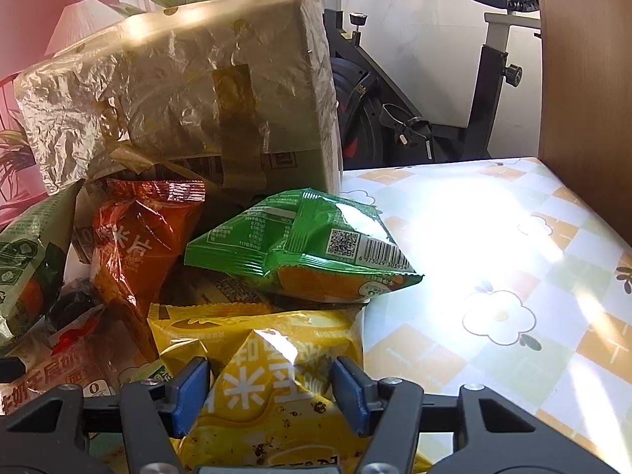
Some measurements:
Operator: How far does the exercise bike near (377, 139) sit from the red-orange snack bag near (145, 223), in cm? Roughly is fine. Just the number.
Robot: 98
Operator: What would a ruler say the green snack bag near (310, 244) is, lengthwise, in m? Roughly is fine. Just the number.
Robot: 0.10
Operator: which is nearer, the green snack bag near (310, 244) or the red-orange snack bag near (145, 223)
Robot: green snack bag
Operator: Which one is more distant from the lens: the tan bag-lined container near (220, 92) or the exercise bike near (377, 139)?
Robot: exercise bike
